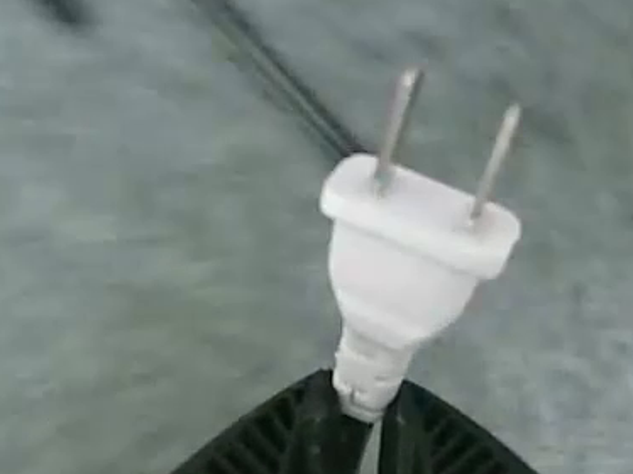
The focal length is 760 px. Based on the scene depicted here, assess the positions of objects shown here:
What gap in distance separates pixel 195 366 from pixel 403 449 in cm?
9.8

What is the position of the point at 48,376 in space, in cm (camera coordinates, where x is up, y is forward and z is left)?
(-3.5, 20.1, 6.7)

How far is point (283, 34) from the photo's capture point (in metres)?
0.188

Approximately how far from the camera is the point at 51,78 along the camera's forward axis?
0.618ft

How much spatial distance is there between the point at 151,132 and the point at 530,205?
97mm

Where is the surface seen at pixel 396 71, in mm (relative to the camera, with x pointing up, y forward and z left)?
(41, 190, -20)

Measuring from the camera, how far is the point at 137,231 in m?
0.195

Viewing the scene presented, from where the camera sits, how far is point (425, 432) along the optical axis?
114mm

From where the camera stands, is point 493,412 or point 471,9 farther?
point 493,412

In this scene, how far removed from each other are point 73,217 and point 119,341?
0.033 m

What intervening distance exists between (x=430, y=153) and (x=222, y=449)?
108 millimetres

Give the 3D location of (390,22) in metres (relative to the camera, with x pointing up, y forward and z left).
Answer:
(0.052, 0.188, -0.018)

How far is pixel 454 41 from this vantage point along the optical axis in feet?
0.620

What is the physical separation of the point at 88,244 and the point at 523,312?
11.3 cm

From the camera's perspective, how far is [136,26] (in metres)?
0.187

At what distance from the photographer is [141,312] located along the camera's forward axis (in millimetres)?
199

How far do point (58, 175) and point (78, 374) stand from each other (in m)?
0.050

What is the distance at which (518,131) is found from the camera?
0.193 m

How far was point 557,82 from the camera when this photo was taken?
0.628 ft

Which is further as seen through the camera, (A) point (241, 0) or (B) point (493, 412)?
(B) point (493, 412)
